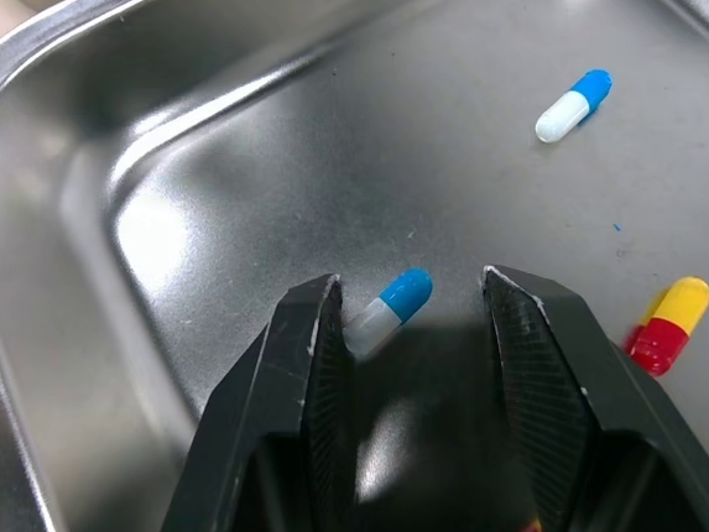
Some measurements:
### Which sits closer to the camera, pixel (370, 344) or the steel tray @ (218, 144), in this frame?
pixel (370, 344)

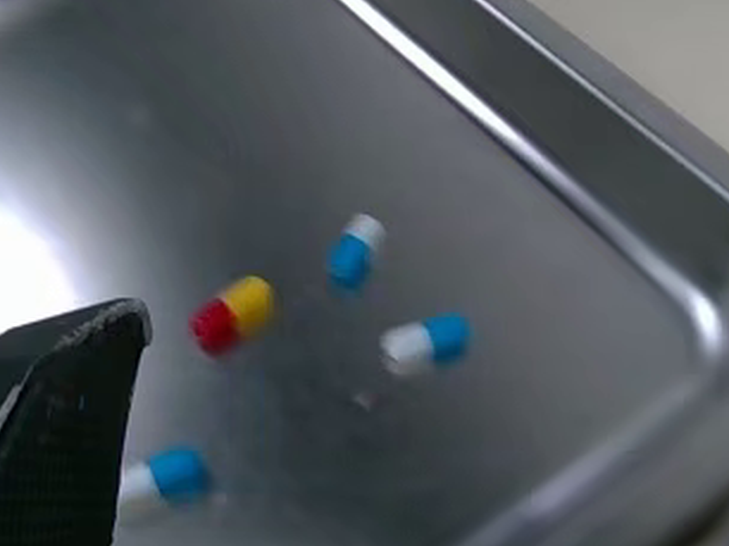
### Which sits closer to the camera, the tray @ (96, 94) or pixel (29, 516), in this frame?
pixel (29, 516)

